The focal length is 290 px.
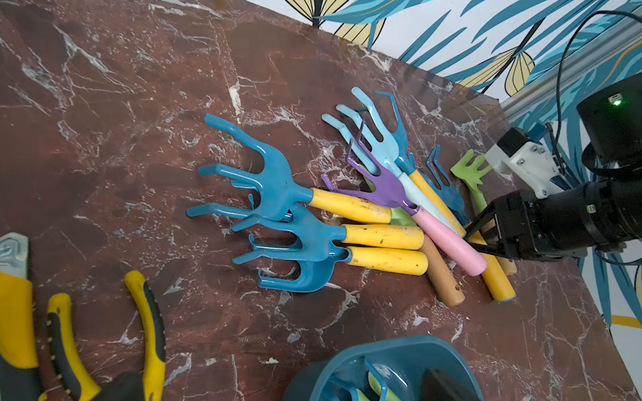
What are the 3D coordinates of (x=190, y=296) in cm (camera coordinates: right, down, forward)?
(-10.1, 7.0, 21.1)

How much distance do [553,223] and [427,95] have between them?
303 mm

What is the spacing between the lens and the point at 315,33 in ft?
1.47

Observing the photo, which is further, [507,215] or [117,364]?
[507,215]

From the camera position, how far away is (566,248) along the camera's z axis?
0.34 meters

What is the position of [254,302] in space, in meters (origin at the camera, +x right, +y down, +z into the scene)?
(-0.057, 0.081, 0.238)

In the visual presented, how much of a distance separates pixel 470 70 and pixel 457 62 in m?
0.05

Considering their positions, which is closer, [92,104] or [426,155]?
[92,104]

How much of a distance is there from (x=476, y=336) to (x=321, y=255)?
24.1 cm

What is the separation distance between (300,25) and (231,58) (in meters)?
0.15

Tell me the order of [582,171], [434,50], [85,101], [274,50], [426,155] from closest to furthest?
[85,101] < [274,50] < [426,155] < [434,50] < [582,171]

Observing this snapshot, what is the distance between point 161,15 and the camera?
0.30 m

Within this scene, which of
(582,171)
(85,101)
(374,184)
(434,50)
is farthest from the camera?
(582,171)

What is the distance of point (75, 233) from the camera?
7.24 inches

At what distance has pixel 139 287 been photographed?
0.18 metres

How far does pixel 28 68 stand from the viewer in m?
0.21

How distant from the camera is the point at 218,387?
0.648 ft

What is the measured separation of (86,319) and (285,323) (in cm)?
14.6

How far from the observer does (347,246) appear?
0.31m

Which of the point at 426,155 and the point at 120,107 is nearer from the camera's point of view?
the point at 120,107

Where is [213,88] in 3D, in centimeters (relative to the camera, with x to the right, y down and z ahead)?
(-11.5, -11.0, 30.4)

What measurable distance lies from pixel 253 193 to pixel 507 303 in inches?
15.14

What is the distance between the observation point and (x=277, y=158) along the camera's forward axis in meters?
0.28
